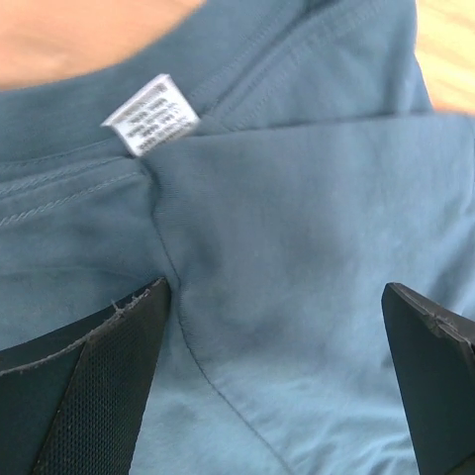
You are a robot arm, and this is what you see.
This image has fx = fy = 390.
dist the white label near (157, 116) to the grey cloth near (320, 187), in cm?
about 7 centimetres
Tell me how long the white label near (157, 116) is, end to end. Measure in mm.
about 27 millimetres
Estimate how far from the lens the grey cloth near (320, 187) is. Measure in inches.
about 7 inches
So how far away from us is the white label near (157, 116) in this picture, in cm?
about 14 centimetres
